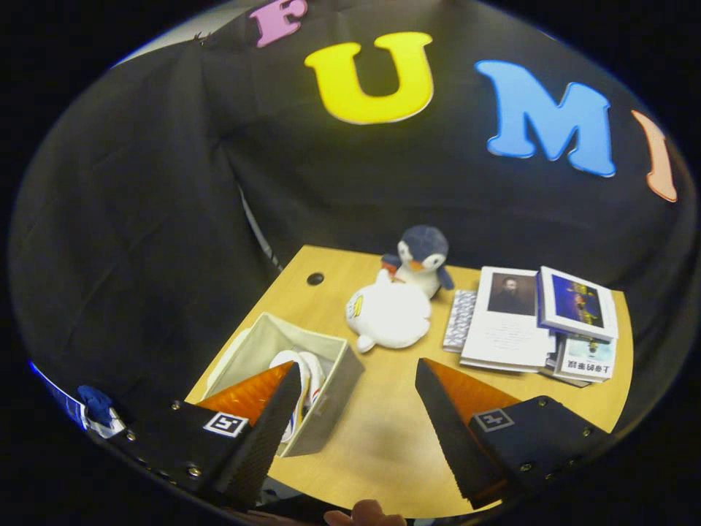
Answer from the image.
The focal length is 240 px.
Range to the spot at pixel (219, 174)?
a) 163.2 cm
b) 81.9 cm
b
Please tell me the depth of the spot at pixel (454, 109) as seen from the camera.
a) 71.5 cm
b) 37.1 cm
b
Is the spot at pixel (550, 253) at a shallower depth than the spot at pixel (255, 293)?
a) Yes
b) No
a
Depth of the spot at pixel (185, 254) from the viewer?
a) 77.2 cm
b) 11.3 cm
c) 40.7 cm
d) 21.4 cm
a
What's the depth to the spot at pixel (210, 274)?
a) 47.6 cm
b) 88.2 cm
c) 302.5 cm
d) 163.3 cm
b
